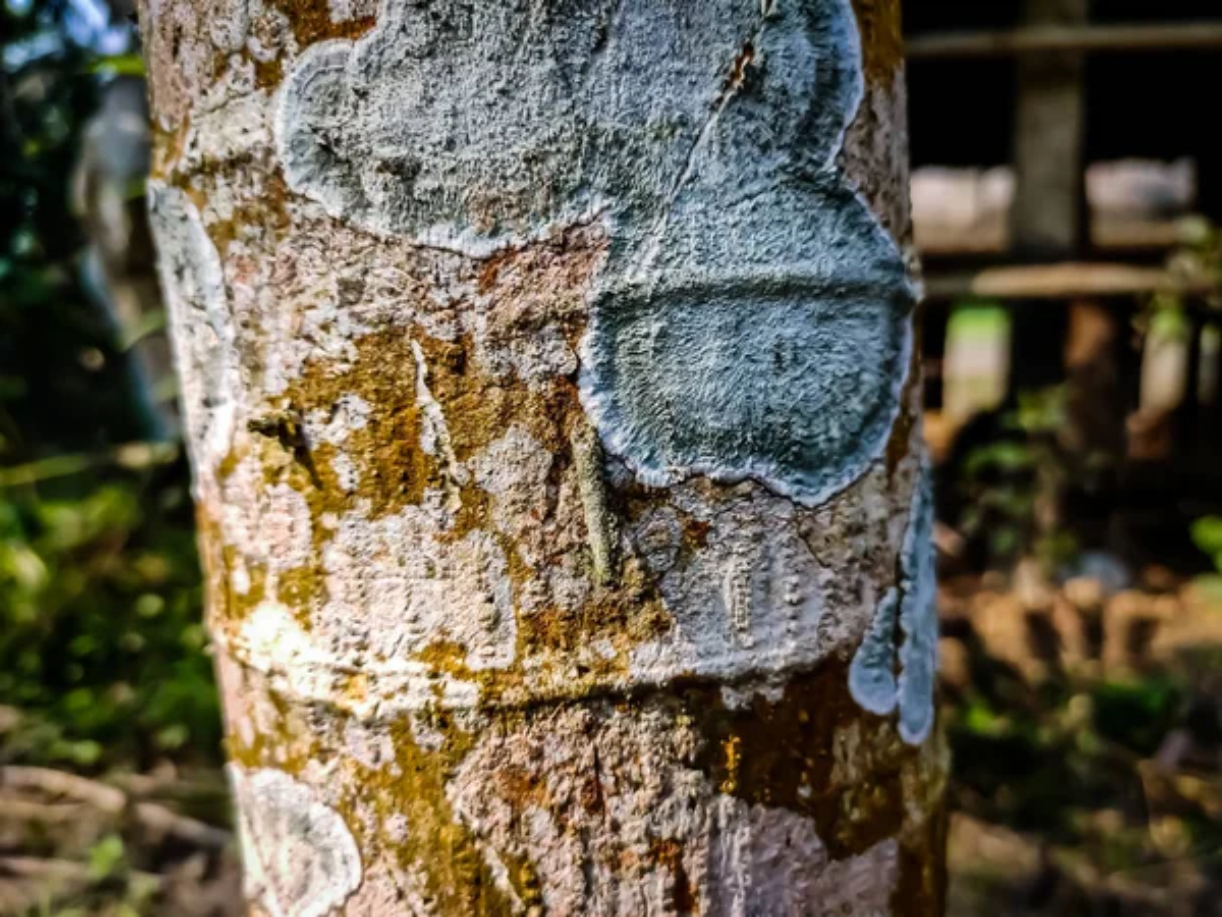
End to end, the white spot on bark seen at [196, 325] spans about 59 millimeters.
The overall length of the gray-green lichen seen at [911, 636] works out to 58 millimeters.
The white spot on bark seen at [196, 325] appears at a camera distance of 309 millimeters.
